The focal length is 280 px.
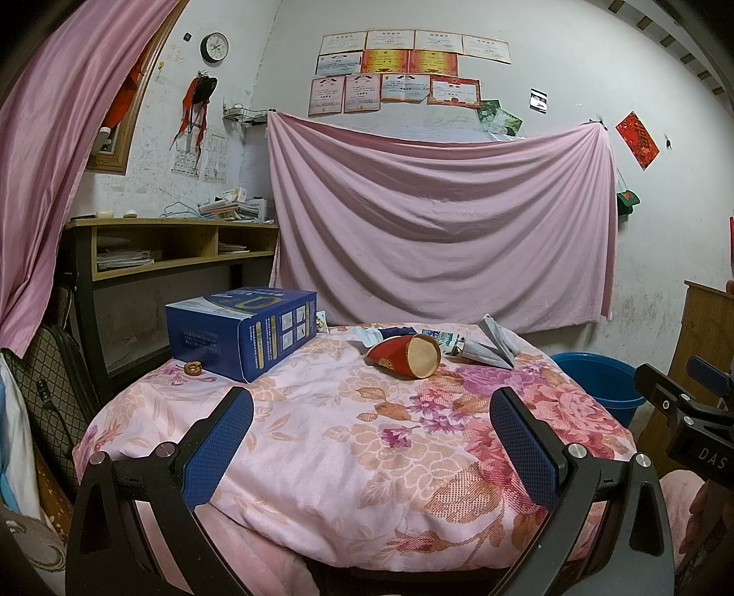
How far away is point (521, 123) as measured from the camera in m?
1.041

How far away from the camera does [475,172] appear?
1.114 m

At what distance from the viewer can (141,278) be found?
0.585 meters

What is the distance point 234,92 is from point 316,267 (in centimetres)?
115.7

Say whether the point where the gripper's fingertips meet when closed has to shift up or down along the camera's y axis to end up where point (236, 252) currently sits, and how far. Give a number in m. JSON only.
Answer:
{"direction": "up", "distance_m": 0.269}

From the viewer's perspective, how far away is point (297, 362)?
32.6cm

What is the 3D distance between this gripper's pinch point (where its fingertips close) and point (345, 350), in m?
0.253

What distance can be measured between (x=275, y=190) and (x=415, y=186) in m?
0.664

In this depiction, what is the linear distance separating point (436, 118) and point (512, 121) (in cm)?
39.9

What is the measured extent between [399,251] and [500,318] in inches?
22.17

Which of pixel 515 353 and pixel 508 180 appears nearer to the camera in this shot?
pixel 515 353

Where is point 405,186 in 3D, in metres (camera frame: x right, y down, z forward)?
(0.171, -0.559, 1.197)

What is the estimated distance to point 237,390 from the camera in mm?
97

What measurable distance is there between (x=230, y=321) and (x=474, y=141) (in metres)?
1.317

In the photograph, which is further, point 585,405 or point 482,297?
point 482,297

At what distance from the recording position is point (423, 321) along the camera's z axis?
1.256 m

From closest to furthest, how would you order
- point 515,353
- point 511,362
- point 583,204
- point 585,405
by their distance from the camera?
point 585,405 → point 511,362 → point 515,353 → point 583,204

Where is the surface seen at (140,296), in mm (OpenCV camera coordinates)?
(-908, -51, 852)

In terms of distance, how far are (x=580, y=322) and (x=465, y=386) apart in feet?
4.146

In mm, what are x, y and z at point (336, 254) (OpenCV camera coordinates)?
(-145, -250, 1263)

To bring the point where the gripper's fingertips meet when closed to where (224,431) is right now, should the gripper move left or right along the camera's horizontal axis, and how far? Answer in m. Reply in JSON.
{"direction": "left", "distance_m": 0.049}

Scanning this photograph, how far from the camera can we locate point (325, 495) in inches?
5.88

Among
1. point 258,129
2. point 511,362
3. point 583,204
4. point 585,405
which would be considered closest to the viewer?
point 585,405

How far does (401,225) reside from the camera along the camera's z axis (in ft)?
4.024

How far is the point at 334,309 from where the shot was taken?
129.6 centimetres

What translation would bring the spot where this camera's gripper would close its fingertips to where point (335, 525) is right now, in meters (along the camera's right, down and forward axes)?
(-0.020, 0.098, 0.004)

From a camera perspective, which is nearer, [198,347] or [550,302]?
[198,347]
